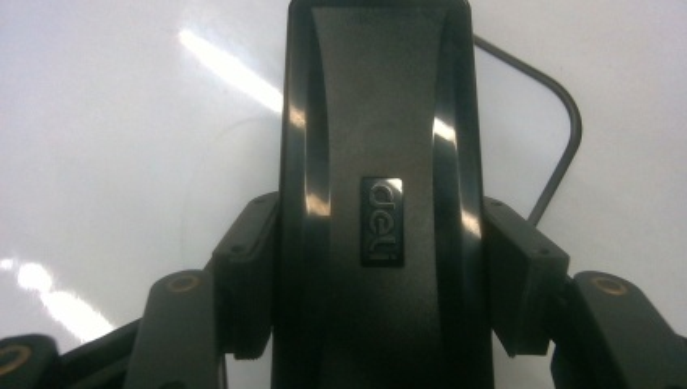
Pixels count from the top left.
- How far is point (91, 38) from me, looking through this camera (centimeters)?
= 12.7
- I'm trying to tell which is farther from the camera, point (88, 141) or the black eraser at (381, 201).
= point (88, 141)
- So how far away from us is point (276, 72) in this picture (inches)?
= 4.9
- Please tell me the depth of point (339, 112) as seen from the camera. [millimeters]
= 81
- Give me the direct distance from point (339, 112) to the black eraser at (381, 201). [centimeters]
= 2.3
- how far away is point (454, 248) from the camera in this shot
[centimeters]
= 7.6
